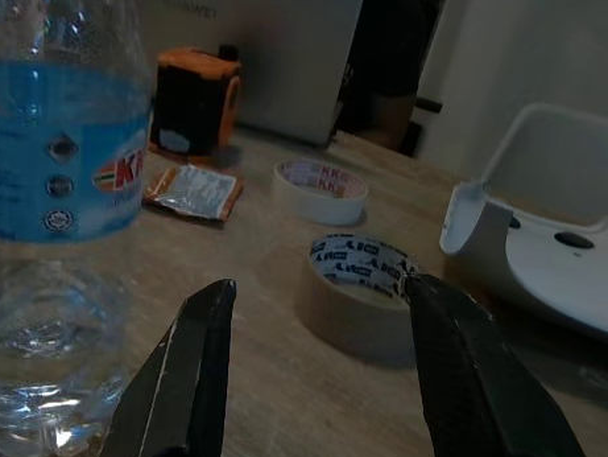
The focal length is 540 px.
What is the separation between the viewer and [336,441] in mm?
209

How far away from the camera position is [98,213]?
0.466 feet

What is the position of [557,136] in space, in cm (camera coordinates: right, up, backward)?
(41.8, 15.3, -89.0)

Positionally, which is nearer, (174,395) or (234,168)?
(174,395)

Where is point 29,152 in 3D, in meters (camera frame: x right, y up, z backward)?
(-0.068, 0.019, -0.124)

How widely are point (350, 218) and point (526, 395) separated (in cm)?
35.0

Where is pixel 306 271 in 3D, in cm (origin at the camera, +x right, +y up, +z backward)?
(0.1, -2.3, -28.1)

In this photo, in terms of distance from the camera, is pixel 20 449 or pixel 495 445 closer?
pixel 495 445

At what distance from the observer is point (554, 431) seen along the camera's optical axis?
7.1cm

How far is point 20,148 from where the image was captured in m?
0.123

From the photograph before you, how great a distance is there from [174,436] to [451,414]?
42 mm

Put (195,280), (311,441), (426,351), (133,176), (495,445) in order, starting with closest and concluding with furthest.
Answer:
(495,445), (426,351), (133,176), (311,441), (195,280)

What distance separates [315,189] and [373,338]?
0.233 metres

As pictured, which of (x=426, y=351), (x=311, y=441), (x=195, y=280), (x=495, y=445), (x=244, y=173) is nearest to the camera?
(x=495, y=445)

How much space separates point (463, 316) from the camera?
0.292 ft

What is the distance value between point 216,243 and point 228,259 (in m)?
0.021

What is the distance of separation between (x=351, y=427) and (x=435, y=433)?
0.136m

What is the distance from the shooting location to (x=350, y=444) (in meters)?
0.209

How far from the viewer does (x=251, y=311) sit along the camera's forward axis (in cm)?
27.1

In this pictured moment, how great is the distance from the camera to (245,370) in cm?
23.1

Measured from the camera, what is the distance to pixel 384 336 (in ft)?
0.848

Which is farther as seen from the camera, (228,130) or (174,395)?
(228,130)
